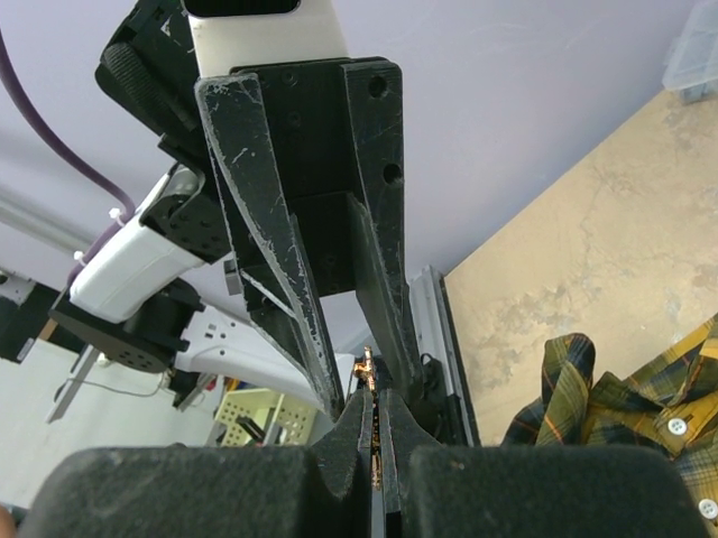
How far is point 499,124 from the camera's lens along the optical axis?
2.222ft

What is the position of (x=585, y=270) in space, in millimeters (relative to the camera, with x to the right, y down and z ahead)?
(272, 2, 570)

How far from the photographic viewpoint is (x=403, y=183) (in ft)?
0.607

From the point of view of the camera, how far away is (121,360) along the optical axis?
50.7 centimetres

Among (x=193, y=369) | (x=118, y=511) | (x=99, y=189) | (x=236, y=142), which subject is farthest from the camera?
(x=99, y=189)

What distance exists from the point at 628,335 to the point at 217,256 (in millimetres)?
407

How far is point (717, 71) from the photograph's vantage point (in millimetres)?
509

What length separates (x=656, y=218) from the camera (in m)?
0.524

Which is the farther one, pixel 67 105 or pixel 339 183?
pixel 67 105

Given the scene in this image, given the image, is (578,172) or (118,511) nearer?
(118,511)

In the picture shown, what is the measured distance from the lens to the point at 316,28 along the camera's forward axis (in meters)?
0.192

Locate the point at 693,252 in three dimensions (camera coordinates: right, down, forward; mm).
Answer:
(335, -16, 467)

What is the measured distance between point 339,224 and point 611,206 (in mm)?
497

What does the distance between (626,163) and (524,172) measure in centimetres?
15.3

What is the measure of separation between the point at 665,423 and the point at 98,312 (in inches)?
19.22

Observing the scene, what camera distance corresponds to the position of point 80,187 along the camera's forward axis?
733mm

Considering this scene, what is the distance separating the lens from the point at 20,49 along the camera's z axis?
60.5 cm

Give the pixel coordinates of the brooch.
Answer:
[367, 364]
